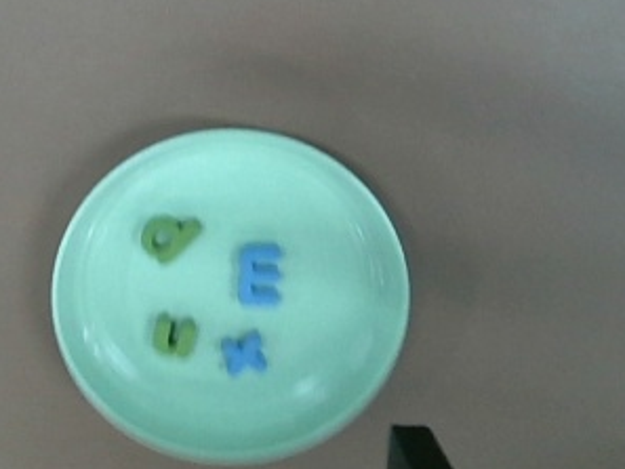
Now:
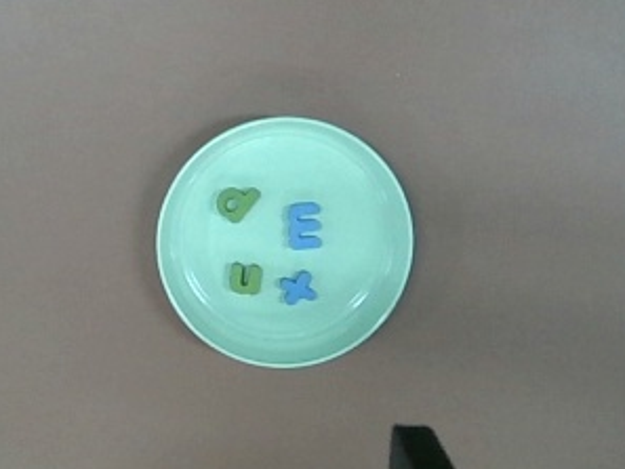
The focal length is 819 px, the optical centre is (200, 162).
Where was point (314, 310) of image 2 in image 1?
[267, 384]
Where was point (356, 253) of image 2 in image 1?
[329, 313]
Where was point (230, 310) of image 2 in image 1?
[152, 377]
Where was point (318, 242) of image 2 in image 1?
[278, 297]
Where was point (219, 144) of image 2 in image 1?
[147, 160]
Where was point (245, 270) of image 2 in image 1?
[175, 326]
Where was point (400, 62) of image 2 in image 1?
[413, 55]
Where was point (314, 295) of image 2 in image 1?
[267, 365]
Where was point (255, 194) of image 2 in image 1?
[195, 227]
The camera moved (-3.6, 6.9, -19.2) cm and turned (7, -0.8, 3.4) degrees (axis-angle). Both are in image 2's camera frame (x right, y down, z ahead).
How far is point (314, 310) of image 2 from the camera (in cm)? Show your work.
Same point in image 1: (267, 384)
Lens distortion: small
With the camera's turn undone = (267, 384) rotated by (-7, 0.8, -3.4) degrees = (298, 491)
Parallax in y = 491 - 310 = 181 px
Pixels from centre = 491 - 162 = 329 px
Depth = (focal length × move down - pixels from centre × move ahead) / parallax = (819 × 6.9 - 329 × (-19.2)) / 181 = (5651.1 - (-6316.8)) / 181 = 11967.9 / 181 = 66.1 cm
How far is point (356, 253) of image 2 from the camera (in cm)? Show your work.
Same point in image 1: (329, 313)
Lens distortion: small
With the camera's turn undone = (329, 313) rotated by (-7, 0.8, -3.4) degrees = (357, 411)
Parallax in y = 411 - 253 = 158 px
Pixels from centre = 411 - 162 = 249 px
Depth = (focal length × move down - pixels from centre × move ahead) / parallax = (819 × 6.9 - 249 × (-19.2)) / 158 = (5651.1 - (-4780.8)) / 158 = 10431.9 / 158 = 66.0 cm
